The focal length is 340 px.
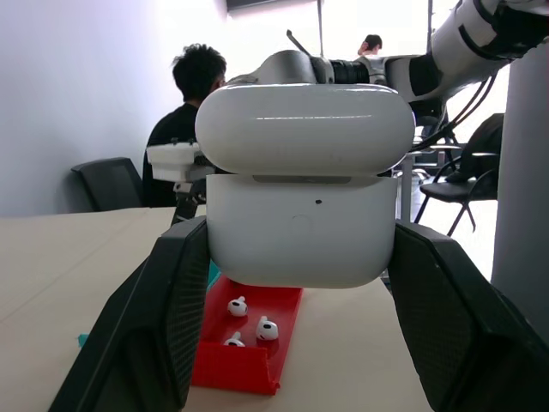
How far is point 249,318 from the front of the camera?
336 millimetres

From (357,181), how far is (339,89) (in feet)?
0.074

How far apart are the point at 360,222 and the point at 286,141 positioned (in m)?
0.028

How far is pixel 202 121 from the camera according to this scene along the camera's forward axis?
0.269 feet

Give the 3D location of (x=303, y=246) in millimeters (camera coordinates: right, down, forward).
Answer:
(7, 10, 86)

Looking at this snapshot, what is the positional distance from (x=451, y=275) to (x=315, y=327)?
26.2cm

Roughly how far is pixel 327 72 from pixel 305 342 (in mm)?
238

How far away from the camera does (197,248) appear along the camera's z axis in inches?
3.32

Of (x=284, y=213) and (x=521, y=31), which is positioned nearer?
(x=284, y=213)

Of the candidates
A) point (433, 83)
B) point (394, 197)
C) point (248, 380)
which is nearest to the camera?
point (394, 197)

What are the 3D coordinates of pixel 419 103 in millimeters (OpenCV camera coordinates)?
(150, -110, 352)

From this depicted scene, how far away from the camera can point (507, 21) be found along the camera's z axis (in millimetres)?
263

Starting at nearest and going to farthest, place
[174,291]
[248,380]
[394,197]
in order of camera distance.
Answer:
[174,291] < [394,197] < [248,380]

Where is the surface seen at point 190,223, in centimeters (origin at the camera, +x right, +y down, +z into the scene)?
(-2.4, 0.4, 9.4)

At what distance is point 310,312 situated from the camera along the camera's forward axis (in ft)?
1.095

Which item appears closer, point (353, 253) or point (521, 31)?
point (353, 253)

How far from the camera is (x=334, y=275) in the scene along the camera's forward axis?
86mm

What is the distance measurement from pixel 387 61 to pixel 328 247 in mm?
331

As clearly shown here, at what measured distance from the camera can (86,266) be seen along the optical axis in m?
0.494

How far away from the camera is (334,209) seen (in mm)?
85

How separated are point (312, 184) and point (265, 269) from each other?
2.5 centimetres

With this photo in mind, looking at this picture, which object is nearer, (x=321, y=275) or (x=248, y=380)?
(x=321, y=275)

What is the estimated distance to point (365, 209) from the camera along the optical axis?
0.085 m
